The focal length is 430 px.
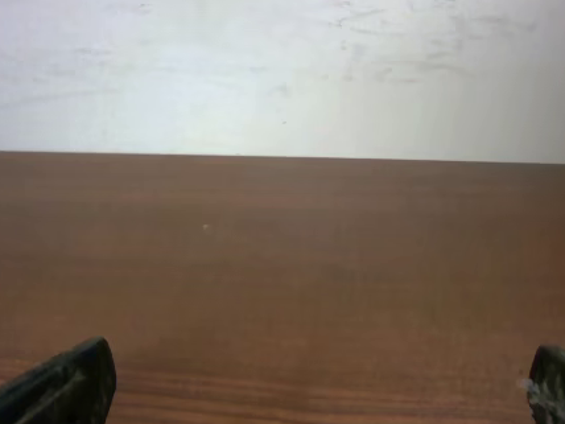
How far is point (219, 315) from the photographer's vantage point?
0.355 meters

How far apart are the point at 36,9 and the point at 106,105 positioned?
13.8 centimetres

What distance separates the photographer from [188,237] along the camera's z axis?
460mm

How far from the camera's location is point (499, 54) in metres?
0.523

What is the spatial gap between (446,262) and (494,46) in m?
0.306

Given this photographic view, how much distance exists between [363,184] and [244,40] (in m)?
0.242

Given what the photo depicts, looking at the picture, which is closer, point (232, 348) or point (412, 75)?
point (232, 348)

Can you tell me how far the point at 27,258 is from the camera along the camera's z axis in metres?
0.441

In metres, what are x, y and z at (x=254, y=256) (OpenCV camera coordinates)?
(-0.026, 0.044, 0.423)

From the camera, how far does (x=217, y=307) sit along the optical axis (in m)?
0.365

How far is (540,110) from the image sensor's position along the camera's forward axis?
548 mm

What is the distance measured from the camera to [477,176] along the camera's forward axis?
558 millimetres

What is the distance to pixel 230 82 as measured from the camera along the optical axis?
23.30 inches

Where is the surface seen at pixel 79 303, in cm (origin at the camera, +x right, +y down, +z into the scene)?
(-17.0, 7.7, 37.9)

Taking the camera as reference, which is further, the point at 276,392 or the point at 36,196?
the point at 36,196

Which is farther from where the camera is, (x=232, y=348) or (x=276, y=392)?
(x=232, y=348)

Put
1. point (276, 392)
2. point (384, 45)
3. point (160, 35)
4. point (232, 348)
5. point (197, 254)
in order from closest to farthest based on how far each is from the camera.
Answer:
1. point (276, 392)
2. point (232, 348)
3. point (197, 254)
4. point (384, 45)
5. point (160, 35)

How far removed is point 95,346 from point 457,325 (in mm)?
301

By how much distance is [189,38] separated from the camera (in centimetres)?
57.1

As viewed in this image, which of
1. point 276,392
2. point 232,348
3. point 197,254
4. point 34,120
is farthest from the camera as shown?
point 34,120

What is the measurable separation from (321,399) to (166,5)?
50.2cm

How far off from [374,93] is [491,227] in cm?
24.0

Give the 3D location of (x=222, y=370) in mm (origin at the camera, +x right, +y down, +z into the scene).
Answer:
(-41, 112, 307)
